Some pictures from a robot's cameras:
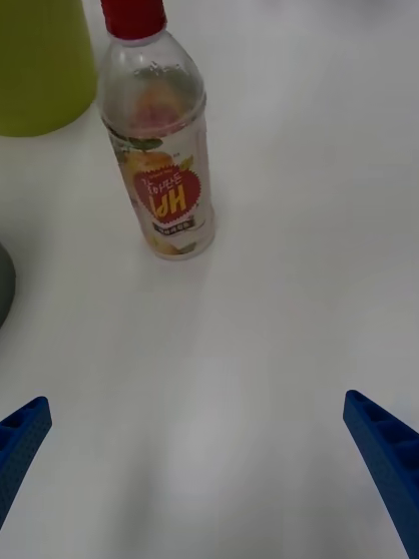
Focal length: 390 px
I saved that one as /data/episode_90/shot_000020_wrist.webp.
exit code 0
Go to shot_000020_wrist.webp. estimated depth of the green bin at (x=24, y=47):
366 mm.
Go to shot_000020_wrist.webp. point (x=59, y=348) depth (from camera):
323 mm.
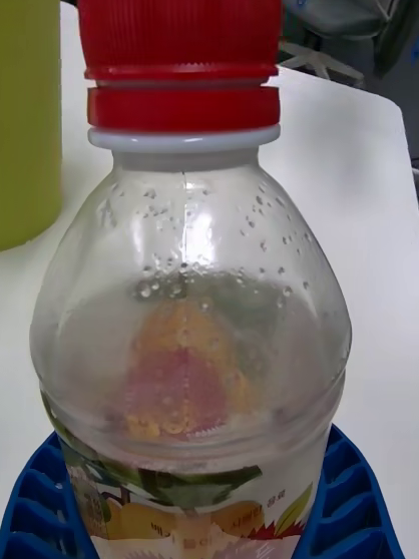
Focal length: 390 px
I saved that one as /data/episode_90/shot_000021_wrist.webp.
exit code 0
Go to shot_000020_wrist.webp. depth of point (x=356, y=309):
326 mm.
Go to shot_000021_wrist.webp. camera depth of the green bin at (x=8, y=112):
275 mm.
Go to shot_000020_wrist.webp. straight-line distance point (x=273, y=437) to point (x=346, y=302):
126 mm.
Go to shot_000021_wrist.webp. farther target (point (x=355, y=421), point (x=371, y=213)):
Point (x=371, y=213).
